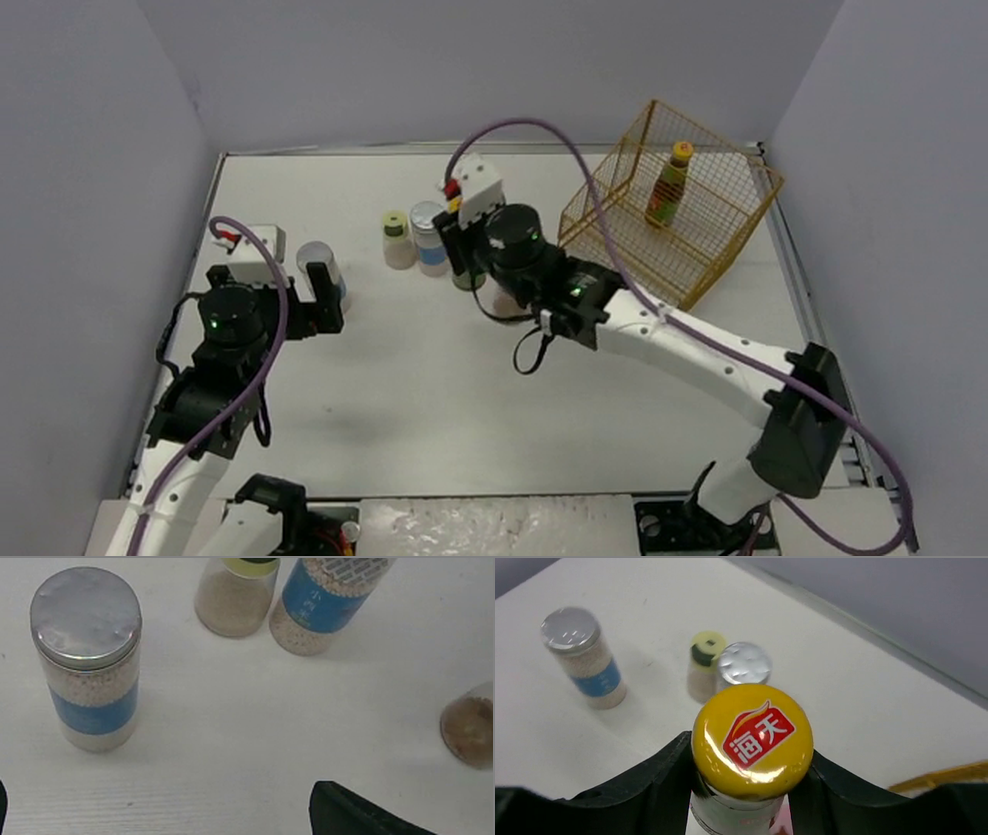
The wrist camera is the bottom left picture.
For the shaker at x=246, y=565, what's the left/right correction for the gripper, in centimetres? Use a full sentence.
The side offset from the fingertips to the shaker at x=246, y=565 works out to 5.3 centimetres right.
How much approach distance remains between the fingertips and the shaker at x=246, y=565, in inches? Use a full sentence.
In the gripper's forward direction, the gap from the tips to the shaker at x=246, y=565 measures 9.3 inches.
